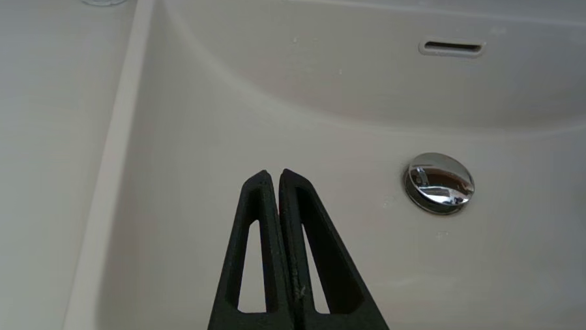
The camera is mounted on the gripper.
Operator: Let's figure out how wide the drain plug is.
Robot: 6.8 centimeters
